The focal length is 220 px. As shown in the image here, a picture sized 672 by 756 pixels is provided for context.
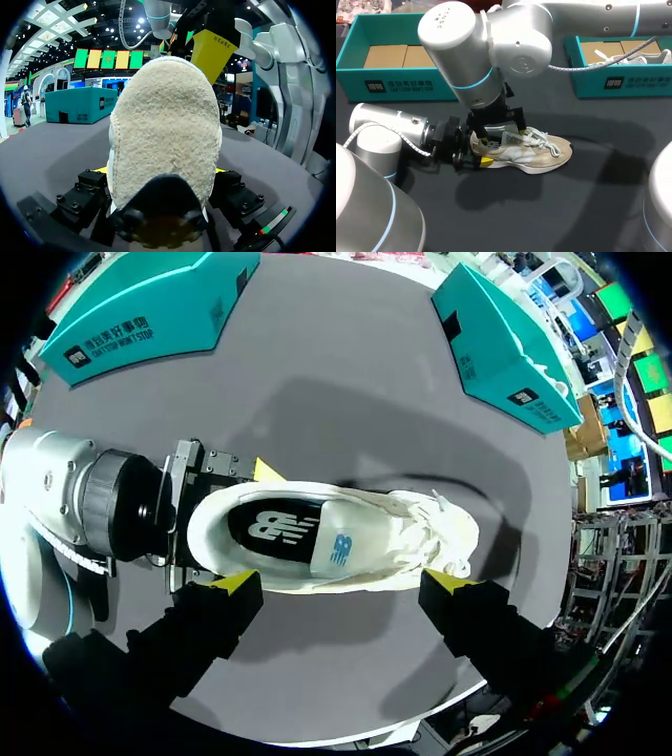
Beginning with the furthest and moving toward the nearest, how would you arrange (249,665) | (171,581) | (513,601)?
(513,601), (249,665), (171,581)

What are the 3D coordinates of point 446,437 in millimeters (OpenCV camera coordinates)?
(159, -84, 292)

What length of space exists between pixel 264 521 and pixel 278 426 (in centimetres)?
11.2

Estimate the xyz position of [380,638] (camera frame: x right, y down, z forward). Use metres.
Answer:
(0.054, 0.185, 0.241)

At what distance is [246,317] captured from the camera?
234 millimetres

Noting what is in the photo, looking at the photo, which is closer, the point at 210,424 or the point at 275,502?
the point at 275,502

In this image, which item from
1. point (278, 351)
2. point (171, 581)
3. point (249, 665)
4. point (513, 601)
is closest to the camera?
point (171, 581)

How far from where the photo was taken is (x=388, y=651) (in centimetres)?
24.2

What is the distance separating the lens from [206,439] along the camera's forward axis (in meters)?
0.213

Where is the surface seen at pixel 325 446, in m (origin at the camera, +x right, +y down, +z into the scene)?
(-0.014, -0.054, 0.246)

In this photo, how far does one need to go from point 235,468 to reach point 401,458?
0.193 m

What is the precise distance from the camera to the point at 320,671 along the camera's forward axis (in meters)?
0.218

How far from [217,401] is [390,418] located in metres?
0.217

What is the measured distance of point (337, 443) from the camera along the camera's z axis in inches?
9.83

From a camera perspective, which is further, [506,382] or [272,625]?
[506,382]

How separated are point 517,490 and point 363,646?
0.393m

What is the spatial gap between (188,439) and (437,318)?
51.0cm

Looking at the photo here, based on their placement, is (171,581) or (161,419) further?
(161,419)

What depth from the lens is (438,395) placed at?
0.974 feet

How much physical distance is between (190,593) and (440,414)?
1.140 feet

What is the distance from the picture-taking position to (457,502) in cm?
28.6

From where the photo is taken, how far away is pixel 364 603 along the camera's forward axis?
24.0cm

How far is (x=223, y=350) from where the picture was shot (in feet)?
0.733
